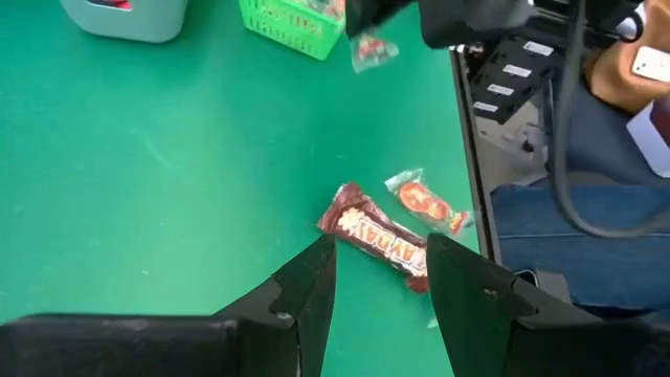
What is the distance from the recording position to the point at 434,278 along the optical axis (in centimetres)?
9.4

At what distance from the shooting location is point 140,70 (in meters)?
0.29

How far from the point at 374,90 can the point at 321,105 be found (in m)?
0.06

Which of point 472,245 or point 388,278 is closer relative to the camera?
point 388,278

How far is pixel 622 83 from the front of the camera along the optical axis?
90.2cm

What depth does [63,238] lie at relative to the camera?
0.21 m

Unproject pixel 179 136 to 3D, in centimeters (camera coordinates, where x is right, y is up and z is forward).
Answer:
(-12.6, 4.4, 26.8)

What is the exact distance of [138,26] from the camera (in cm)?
28.6

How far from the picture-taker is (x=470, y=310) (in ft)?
0.24

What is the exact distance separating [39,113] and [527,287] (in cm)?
32.7

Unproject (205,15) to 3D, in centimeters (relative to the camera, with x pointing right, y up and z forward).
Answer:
(-13.5, 18.0, 34.3)

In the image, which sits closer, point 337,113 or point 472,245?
point 472,245

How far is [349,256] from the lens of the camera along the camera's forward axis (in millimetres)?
253

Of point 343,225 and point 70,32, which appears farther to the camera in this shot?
point 70,32

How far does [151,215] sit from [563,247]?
18.31 inches

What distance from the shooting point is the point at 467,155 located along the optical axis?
0.34 metres

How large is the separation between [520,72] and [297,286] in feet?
2.00

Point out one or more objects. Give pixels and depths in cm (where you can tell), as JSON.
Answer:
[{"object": "clear-wrapped Ring Pop candy", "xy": [372, 50]}, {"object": "brown wrapped candy bar", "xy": [379, 238], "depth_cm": 24.3}, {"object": "small clear-wrapped red candy", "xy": [426, 205]}]
